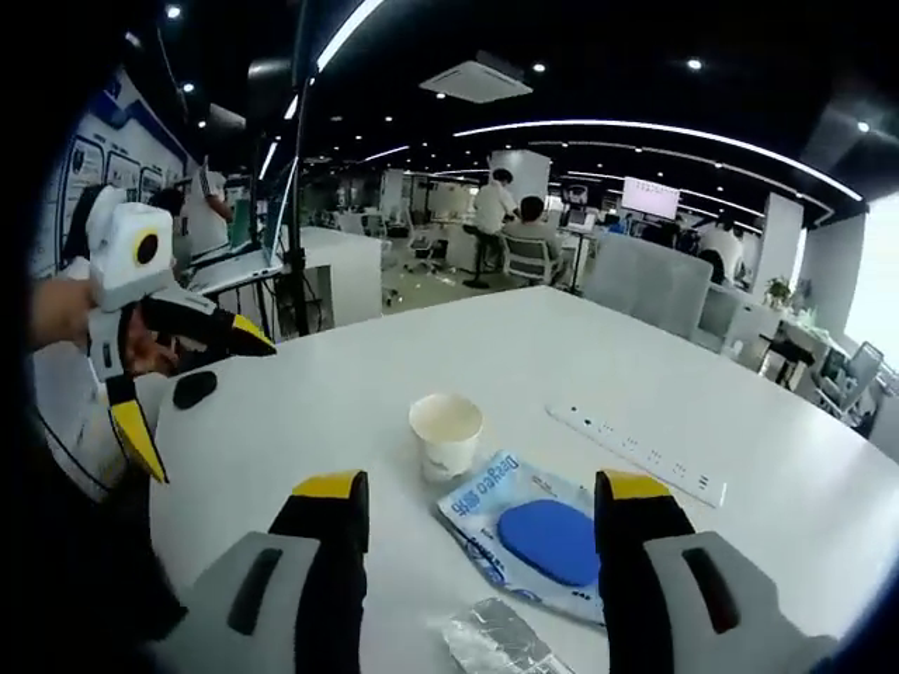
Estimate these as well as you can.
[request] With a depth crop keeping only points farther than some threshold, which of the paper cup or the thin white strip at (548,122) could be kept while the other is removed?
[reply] the thin white strip
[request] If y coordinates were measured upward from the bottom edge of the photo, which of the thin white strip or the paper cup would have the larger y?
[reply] the thin white strip
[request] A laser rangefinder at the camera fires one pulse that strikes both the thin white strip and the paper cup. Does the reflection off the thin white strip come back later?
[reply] yes
